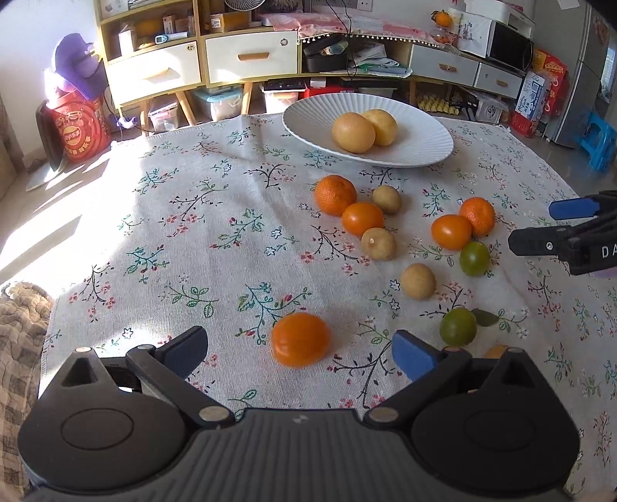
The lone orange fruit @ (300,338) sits 0.153 m from the camera.
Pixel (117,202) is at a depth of 0.260 m.
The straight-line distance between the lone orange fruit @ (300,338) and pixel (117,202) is 0.248 m.
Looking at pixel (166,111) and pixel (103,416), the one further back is pixel (166,111).
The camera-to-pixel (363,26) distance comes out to 0.878 m.
